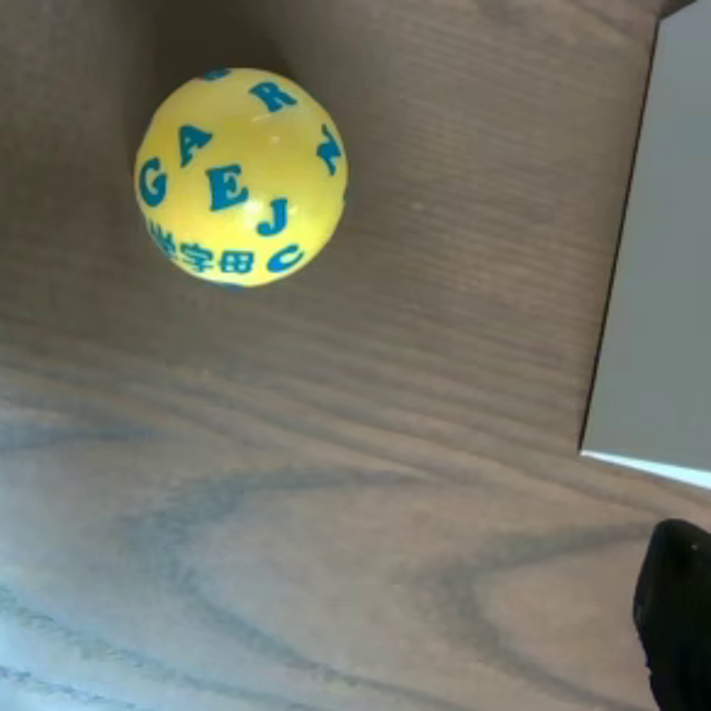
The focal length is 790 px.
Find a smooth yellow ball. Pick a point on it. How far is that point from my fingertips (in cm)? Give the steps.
Where the fingertips would meet: pixel (240, 563), depth ≈ 9.5 cm
Smooth yellow ball: pixel (239, 159), depth ≈ 21.6 cm
Forward = object depth - fingertip depth = 21.6 - 9.5 = 12.1 cm
Right of the fingertips ≈ -0.1 cm
Down from the fingertips ≈ -6.8 cm
Straight-line distance = sqrt(forward^2 + right^2 + down^2) = sqrt(12.1^2 + (-0.1)^2 + (-6.8)^2) = 13.9 cm
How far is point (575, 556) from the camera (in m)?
0.303
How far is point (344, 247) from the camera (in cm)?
29.0
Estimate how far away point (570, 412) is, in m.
0.308
